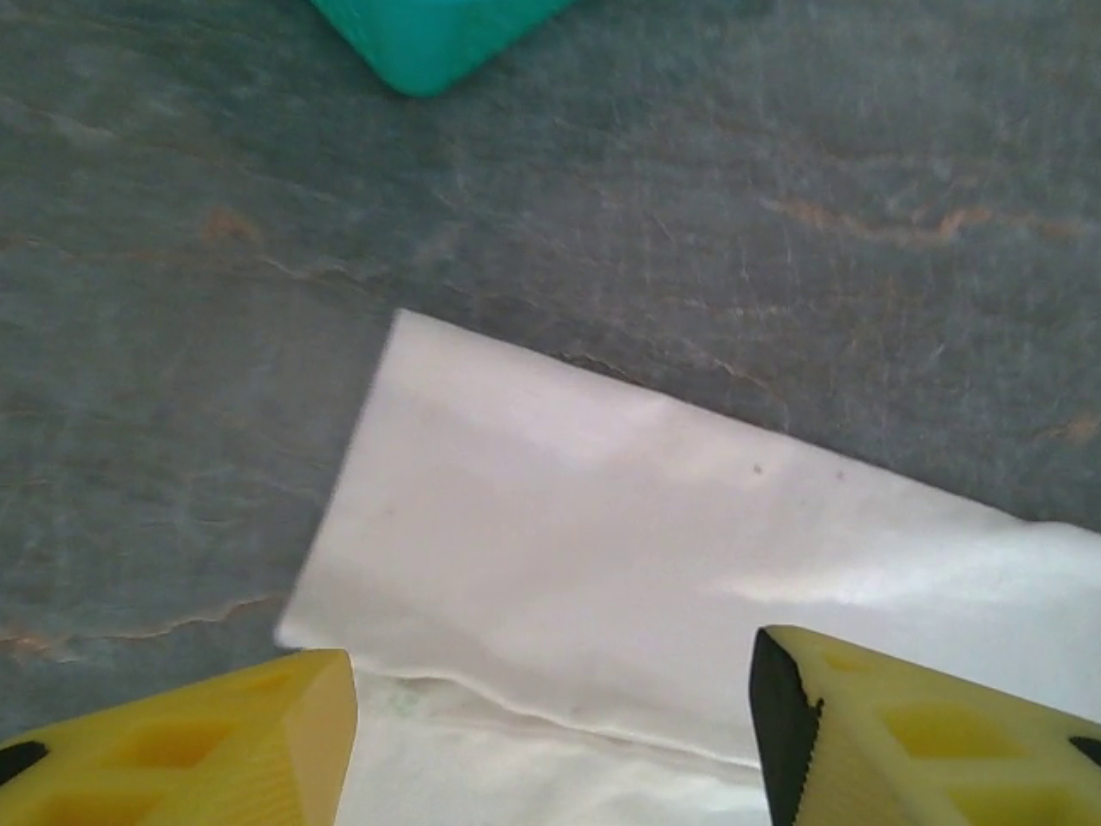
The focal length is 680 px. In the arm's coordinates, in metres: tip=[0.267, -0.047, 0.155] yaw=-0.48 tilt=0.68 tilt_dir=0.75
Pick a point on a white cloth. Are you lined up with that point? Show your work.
White cloth: at (553, 537)
Going straight down, the gripper lands at: (442, 592)
Error right in the picture ≈ 0.040 m
Error up in the picture ≈ 0.019 m
Picture right, in the arm's axes = (cos(yaw), sin(yaw)) = (cos(-0.48), sin(-0.48)) = (0.887, -0.462)
Picture up, in the arm's axes = (-sin(yaw), cos(yaw)) = (0.462, 0.887)
Move = error right × picture right + error up × picture up = 0.040 × (0.887, -0.462) + 0.019 × (0.462, 0.887) = (0.044, -0.002) m
Target = tip + move = (0.267, -0.047) + (0.044, -0.002) = (0.311, -0.049) m
Length of the move = √(0.044² + (-0.002)²) = 0.044 m
Lined up (within 0.02 m)? 0.044 ≥ 0.02, so no
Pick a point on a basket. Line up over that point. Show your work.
Basket: at (422, 43)
Going straight down, the gripper lands at: (442, 592)
Error right in the picture ≈ -0.015 m
Error up in the picture ≈ 0.178 m
Picture right, in the arm's axes = (cos(yaw), sin(yaw)) = (cos(-0.48), sin(-0.48)) = (0.887, -0.462)
Picture up, in the arm's axes = (-sin(yaw), cos(yaw)) = (0.462, 0.887)
Move = error right × picture right + error up × picture up = -0.015 × (0.887, -0.462) + 0.178 × (0.462, 0.887) = (0.069, 0.165) m
Target = tip + move = (0.267, -0.047) + (0.069, 0.165) = (0.336, 0.118) m
Length of the move = √(0.069² + 0.165²) = 0.179 m
Lined up to begin with (within 0.02 m)? 0.179 ≥ 0.02, so no
